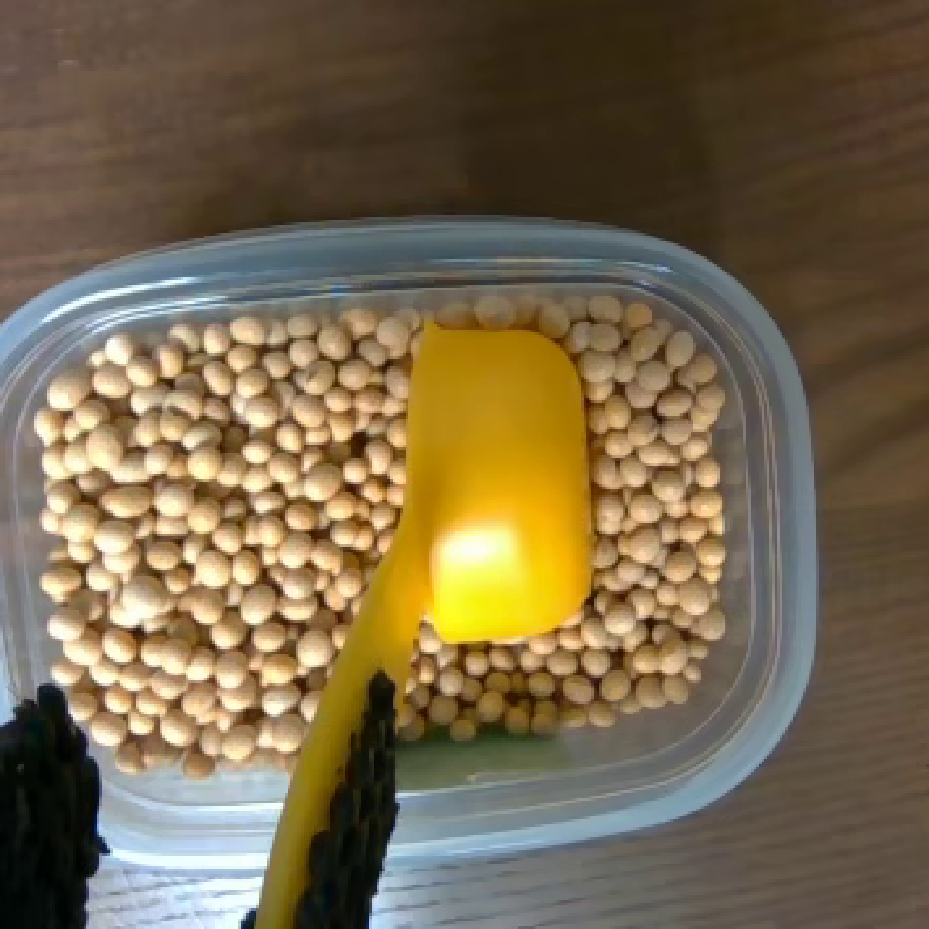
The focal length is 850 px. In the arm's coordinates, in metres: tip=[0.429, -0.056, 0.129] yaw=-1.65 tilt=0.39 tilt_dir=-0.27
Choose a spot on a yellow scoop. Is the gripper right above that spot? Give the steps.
Yellow scoop: pixel (488, 558)
Where the gripper would land: (465, 625)
Offset right in the image ≈ 0.004 m
Offset up in the image ≈ 0.013 m
Image right, in the arm's axes = (cos(yaw), sin(yaw)) = (cos(-1.65), sin(-1.65)) = (-0.079, -0.997)
Image up, in the arm's axes = (-sin(yaw), cos(yaw)) = (0.997, -0.079)
Move = offset right × image right + offset up × image up = 0.004 × (-0.079, -0.997) + 0.013 × (0.997, -0.079) = (0.013, -0.005) m
Target = tip + move = (0.429, -0.056) + (0.013, -0.005) = (0.442, -0.061) m
Distance to move = √(0.013² + (-0.005)²) = 0.014 m
Lined up (within 0.02 m)? 0.014 < 0.02, so yes
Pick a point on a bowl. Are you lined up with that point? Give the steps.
Bowl: pixel (501, 794)
Where the gripper would land: (465, 625)
Offset right in the image ≈ 0.008 m
Offset up in the image ≈ -0.036 m
Image right, in the arm's axes = (cos(yaw), sin(yaw)) = (cos(-1.65), sin(-1.65)) = (-0.079, -0.997)
Image up, in the arm's axes = (-sin(yaw), cos(yaw)) = (0.997, -0.079)
Move = offset right × image right + offset up × image up = 0.008 × (-0.079, -0.997) + (-0.036) × (0.997, -0.079) = (-0.037, -0.005) m
Target = tip + move = (0.429, -0.056) + (-0.037, -0.005) = (0.392, -0.061) m
Distance to move = √((-0.037)² + (-0.005)²) = 0.037 m
Lined up (within 0.02 m)? 0.037 ≥ 0.02, so no
